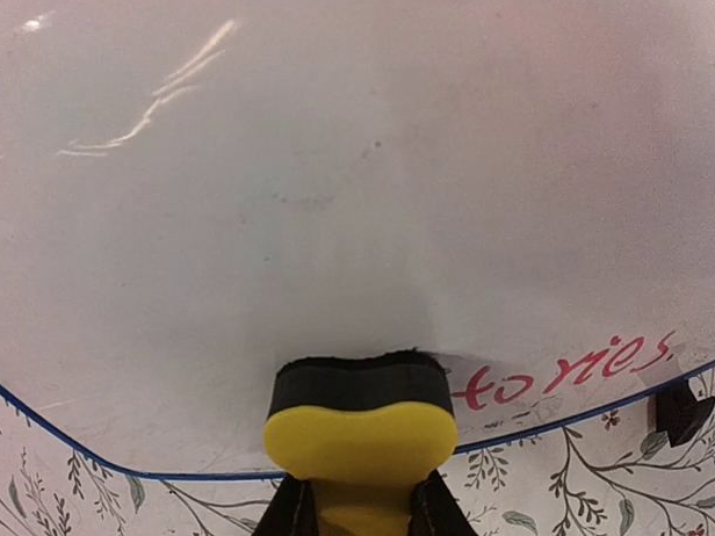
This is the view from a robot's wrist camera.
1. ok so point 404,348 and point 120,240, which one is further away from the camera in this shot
point 404,348
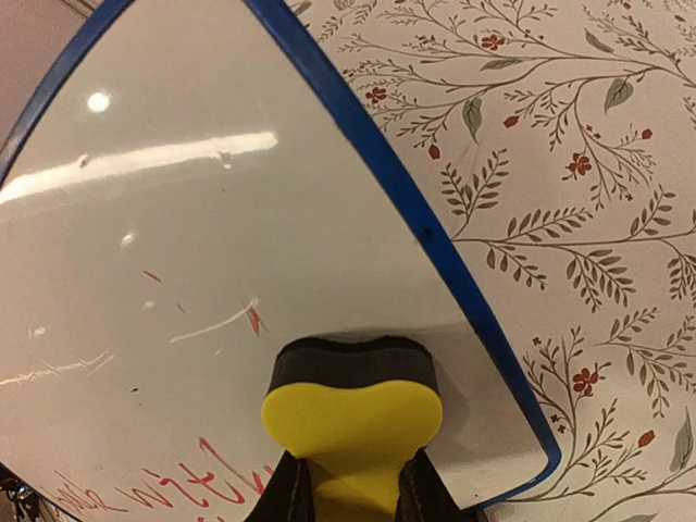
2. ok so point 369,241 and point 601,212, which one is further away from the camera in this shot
point 601,212
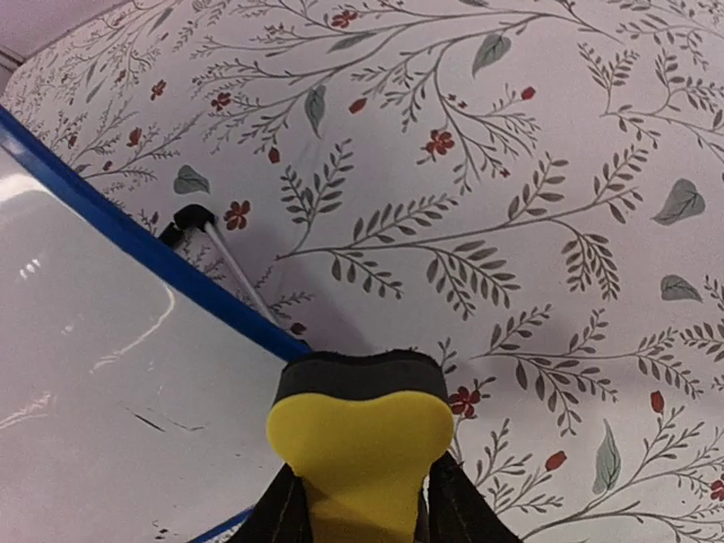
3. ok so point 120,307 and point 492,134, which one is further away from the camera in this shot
point 492,134
